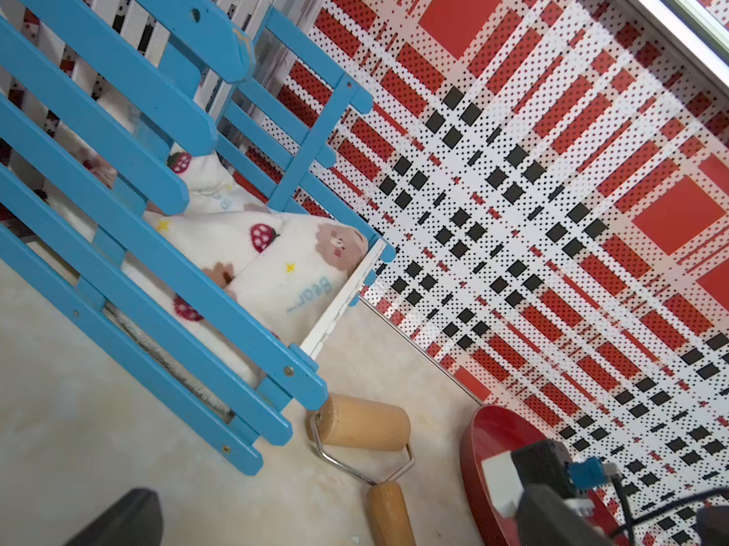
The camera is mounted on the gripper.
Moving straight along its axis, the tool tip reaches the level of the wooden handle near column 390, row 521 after 0.120 m.
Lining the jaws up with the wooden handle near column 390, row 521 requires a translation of 0.042 m right and 0.182 m down.
